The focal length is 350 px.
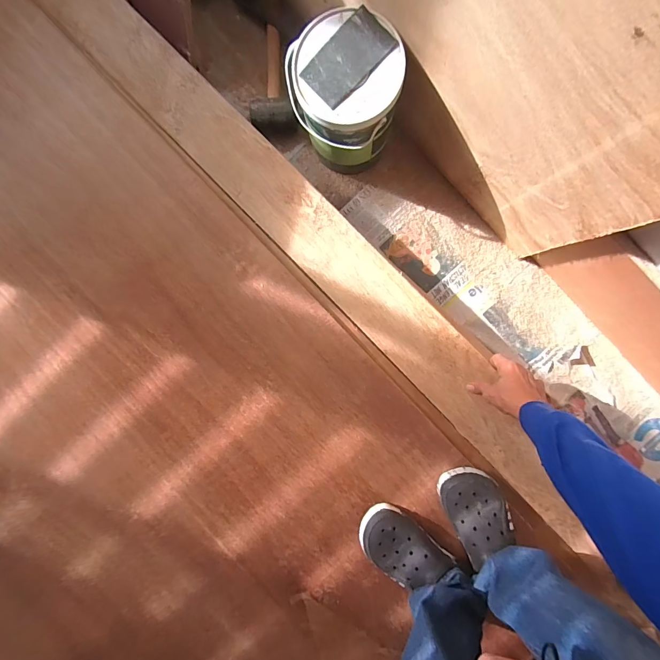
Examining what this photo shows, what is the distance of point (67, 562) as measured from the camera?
2.483 ft

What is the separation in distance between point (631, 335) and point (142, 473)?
3.315ft

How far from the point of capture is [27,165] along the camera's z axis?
726mm

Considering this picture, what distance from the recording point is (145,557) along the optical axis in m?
0.75

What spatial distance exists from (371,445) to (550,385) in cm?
40.1

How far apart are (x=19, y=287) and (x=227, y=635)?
85.9cm

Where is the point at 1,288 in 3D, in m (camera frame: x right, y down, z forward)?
(-0.686, -0.088, 0.740)

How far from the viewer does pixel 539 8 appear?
34.6cm

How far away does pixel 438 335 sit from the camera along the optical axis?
2.204 ft

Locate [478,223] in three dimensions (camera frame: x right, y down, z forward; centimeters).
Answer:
(31.1, -22.4, 74.2)

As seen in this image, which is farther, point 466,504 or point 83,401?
point 83,401

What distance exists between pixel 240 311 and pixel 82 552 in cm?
61.9

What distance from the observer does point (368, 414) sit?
729 millimetres

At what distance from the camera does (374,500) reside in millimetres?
733

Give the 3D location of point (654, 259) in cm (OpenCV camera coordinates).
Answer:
(47.2, -10.2, 51.4)

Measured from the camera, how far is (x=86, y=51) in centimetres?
72.2

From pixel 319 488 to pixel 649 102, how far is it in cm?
75.0

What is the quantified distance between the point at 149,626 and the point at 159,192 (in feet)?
3.01

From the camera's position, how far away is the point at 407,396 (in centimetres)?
72.7

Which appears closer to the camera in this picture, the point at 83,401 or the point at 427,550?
the point at 427,550
